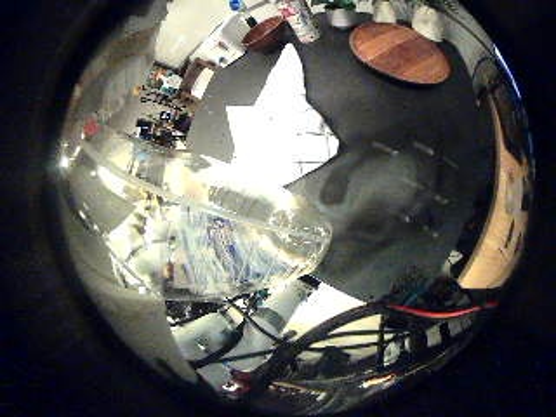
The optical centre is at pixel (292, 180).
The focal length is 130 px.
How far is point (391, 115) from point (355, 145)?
102 millimetres

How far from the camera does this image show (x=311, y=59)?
0.292 meters

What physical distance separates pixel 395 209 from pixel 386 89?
252 mm

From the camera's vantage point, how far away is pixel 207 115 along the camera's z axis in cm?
49.8

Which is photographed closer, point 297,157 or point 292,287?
point 297,157

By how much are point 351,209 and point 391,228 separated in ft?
0.289

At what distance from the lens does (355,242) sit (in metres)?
0.227

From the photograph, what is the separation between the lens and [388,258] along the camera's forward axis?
195mm

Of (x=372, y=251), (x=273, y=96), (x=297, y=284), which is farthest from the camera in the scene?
(x=297, y=284)

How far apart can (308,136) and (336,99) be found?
122mm

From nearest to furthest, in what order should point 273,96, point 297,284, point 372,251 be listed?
1. point 372,251
2. point 273,96
3. point 297,284

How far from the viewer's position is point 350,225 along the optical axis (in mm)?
235

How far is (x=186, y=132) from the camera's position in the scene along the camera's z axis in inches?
89.04

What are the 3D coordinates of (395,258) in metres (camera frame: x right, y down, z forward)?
(0.194, 0.162, 0.188)

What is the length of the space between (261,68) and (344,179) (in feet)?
1.530

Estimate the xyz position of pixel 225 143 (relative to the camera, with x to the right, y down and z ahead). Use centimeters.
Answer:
(-25.2, -11.4, 41.1)

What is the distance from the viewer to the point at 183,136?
222.5cm

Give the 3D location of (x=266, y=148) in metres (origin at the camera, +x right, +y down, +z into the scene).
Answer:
(-0.067, -0.061, 0.279)

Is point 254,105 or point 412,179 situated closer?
point 412,179

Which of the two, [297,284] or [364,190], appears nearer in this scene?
[364,190]

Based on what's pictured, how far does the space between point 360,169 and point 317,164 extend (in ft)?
0.278

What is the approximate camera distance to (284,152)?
254mm

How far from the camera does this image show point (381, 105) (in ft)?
0.719
